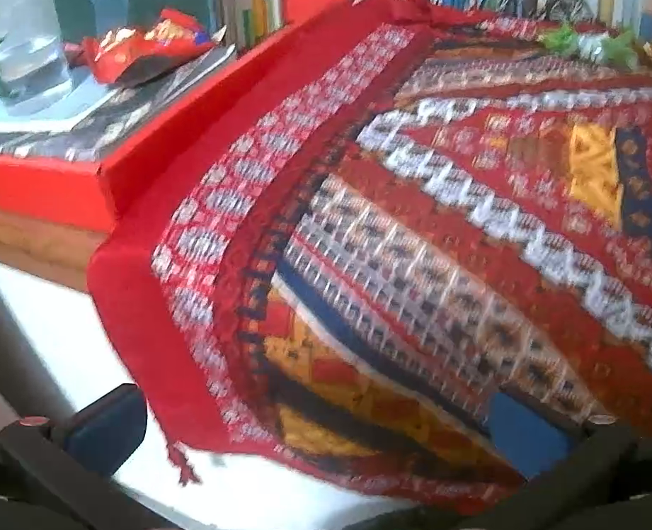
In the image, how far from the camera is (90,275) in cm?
31.6

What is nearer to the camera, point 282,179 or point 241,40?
point 282,179

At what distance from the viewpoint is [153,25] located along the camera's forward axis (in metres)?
0.494

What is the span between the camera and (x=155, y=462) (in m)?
0.664

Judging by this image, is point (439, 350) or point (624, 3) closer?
point (439, 350)

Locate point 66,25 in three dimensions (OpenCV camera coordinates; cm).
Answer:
(-30.2, -27.9, 51.6)

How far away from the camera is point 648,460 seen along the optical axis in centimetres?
7.8

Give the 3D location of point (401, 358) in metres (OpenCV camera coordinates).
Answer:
(0.039, 0.048, 0.267)

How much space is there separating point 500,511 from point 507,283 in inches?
8.86

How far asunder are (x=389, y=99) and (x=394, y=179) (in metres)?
0.135

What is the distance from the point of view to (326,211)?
0.333m

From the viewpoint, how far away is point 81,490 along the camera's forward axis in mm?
69

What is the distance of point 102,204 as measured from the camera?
32.4 cm

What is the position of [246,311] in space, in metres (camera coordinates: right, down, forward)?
(-0.043, 0.025, 0.284)

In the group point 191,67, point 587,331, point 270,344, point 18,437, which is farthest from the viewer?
point 191,67

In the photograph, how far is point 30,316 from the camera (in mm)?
537

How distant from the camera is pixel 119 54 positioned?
1.383ft

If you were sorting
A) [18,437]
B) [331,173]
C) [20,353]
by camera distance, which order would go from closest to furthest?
[18,437] < [331,173] < [20,353]

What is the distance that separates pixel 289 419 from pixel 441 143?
23.5 centimetres

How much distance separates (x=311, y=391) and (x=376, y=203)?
0.419ft

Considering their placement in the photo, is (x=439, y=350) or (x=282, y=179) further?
(x=282, y=179)

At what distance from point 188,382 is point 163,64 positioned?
0.269 meters

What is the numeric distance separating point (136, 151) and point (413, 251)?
0.195 meters
